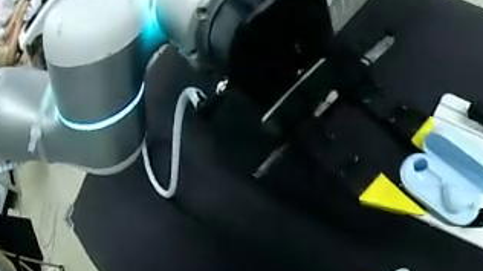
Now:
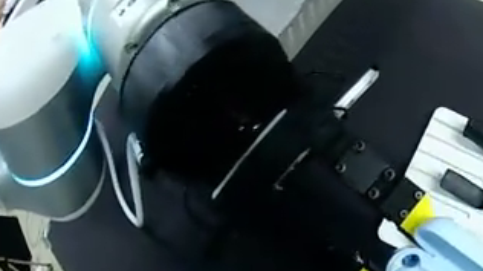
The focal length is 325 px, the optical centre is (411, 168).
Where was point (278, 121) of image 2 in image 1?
[319, 66]
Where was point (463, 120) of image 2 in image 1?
[467, 104]
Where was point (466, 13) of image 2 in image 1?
[469, 17]
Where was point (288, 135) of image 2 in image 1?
[326, 76]
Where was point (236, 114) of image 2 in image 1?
[290, 51]
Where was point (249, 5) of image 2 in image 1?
hidden
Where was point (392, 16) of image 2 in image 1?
[403, 20]
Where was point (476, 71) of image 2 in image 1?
[478, 65]
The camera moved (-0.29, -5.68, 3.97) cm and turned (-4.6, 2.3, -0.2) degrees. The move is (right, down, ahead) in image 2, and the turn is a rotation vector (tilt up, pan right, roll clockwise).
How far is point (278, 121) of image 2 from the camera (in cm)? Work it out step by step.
In image 1: (319, 66)
Lens distortion: too large to triangulate
Depth ≈ 14.5 cm
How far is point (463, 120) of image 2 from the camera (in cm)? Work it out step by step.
In image 1: (467, 104)
Lens distortion: small
Without the rotation = (467, 104) rotated by (4.6, -2.3, 0.2) degrees = (455, 77)
Parallax in y = 77 - 120 = -43 px
Pixels from centre = 77 - 168 = -91 px
Depth = (focal length * move down - pixels from centre * move ahead) / parallax = (325 * (-5.68) - (-91) * 3.97) / (-43) = (-1846 - (-361.27)) / (-43) = -1484.73 / (-43) = 34.5 cm
